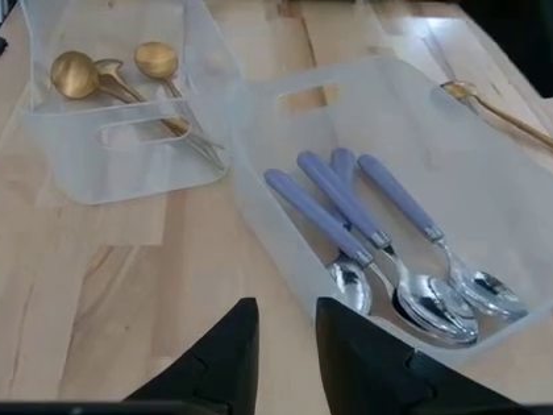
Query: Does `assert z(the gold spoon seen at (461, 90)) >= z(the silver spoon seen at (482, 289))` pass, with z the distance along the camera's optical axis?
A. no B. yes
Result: B
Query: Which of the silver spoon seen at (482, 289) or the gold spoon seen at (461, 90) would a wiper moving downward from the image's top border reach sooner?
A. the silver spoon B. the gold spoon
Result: B
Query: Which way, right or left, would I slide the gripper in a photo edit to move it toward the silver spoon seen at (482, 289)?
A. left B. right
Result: B
